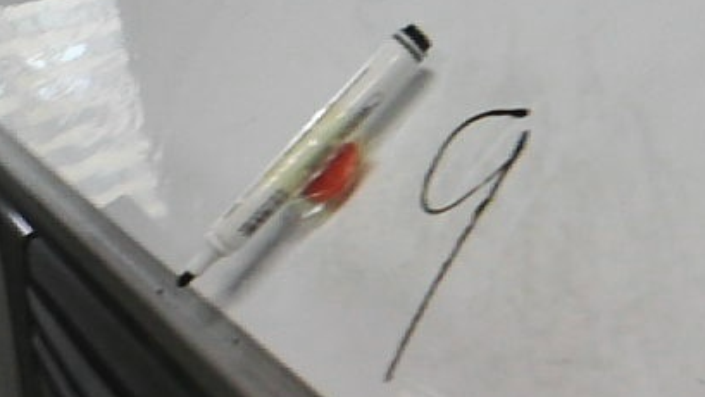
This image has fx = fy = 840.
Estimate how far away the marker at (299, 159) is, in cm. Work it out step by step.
Physical size ≈ 14.0 cm
Endpoints: (177, 282), (425, 34)
Apparent size = √((425 − 177)² + (282 − 34)²) = 351 px
Depth = focal length × physical size / apparent size = 840 × 14.0 / 351 = 33.5 cm
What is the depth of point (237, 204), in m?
0.339
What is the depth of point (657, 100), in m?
0.279
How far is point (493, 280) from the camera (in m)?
0.285
